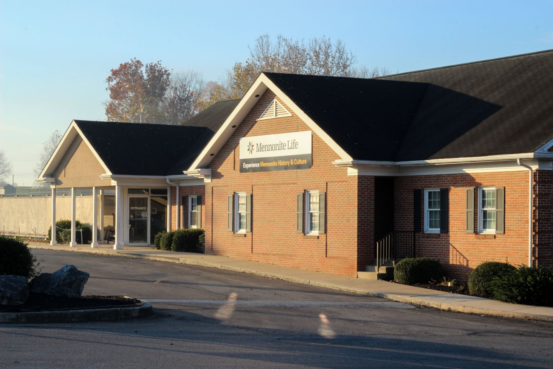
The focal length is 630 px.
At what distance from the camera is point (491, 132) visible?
58.9ft

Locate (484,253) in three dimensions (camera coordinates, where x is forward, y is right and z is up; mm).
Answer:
(17266, 5706, -1893)

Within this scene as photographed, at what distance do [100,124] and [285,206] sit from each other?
42.8 feet

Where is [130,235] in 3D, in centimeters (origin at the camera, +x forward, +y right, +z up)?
(2989, -696, -242)

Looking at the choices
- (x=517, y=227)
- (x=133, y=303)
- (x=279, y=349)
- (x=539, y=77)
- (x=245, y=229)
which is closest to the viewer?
(x=279, y=349)

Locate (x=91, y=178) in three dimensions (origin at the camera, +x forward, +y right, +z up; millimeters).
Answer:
(29594, -8737, 274)

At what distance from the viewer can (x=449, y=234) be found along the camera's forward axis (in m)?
18.2

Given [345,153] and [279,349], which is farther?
[345,153]

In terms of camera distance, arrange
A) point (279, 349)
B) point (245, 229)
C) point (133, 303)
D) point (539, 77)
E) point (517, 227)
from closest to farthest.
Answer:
1. point (279, 349)
2. point (133, 303)
3. point (517, 227)
4. point (539, 77)
5. point (245, 229)

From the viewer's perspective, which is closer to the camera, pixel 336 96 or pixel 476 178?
pixel 476 178

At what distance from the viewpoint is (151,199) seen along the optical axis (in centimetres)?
3005

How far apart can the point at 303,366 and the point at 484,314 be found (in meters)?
6.56

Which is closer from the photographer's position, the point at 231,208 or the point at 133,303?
the point at 133,303

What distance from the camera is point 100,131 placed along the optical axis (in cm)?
3016

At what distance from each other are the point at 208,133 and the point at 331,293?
17596 mm

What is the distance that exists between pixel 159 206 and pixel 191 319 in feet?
60.0

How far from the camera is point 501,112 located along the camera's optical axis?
18.8 m

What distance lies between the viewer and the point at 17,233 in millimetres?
41156

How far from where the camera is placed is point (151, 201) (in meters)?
30.0

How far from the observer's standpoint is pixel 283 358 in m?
8.95

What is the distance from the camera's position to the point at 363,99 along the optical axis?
2222cm

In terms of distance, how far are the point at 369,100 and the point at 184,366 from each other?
615 inches

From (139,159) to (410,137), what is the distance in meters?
13.8
